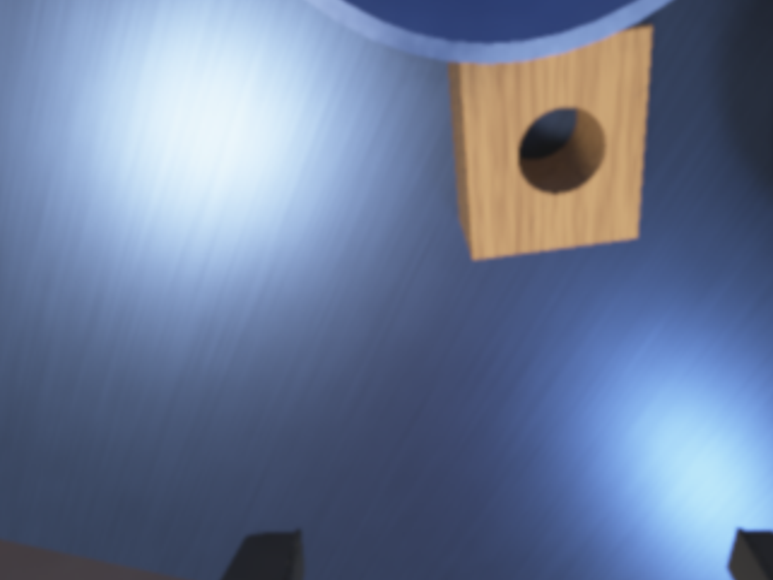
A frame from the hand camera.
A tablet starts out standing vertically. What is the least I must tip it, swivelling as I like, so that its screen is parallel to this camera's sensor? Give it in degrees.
Around 61 degrees.
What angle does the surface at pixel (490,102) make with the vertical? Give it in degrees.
Around 90 degrees.
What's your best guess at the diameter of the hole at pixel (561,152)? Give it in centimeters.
Around 3 cm.
